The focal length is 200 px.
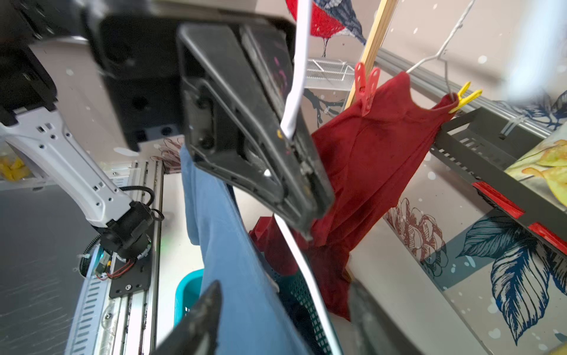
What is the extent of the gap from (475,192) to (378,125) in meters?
0.46

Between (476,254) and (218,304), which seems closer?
(218,304)

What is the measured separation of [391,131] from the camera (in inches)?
12.10

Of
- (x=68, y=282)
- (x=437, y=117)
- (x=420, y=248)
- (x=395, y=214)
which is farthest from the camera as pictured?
(x=395, y=214)

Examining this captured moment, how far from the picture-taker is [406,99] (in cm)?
26.6

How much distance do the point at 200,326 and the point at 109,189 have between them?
0.41 meters

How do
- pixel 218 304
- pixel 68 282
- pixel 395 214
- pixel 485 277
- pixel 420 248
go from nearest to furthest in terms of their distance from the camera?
1. pixel 218 304
2. pixel 68 282
3. pixel 485 277
4. pixel 420 248
5. pixel 395 214

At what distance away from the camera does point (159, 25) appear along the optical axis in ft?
0.22

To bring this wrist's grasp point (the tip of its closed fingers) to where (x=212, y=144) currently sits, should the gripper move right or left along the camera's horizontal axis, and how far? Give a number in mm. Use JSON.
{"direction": "left", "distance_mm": 38}

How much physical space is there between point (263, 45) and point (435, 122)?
0.43m

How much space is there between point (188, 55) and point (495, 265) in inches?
29.52

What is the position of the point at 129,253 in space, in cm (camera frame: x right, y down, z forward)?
(-35.2, 16.6, 45.2)

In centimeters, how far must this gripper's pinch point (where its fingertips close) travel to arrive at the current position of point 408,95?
27.9

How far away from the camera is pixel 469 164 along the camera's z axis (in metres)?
0.38

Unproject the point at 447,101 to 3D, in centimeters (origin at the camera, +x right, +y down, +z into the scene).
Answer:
(31.4, -13.2, 38.2)

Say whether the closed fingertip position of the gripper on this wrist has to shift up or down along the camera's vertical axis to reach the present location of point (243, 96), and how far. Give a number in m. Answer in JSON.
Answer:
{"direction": "up", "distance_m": 0.078}

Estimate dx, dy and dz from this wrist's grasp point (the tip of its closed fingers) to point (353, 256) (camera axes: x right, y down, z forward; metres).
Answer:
(0.208, 0.175, 0.501)

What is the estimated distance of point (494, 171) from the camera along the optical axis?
1.131ft

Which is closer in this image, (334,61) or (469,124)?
(469,124)

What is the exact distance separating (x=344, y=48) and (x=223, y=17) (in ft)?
2.44

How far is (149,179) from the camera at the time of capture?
649 mm

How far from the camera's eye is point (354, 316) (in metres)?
0.08

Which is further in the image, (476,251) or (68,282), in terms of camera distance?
(476,251)

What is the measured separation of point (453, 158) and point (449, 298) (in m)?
0.43

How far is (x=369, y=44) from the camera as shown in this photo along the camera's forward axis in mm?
363

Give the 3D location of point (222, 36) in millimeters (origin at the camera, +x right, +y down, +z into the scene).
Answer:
(-24, -49, 76)

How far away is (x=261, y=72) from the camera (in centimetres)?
8.0
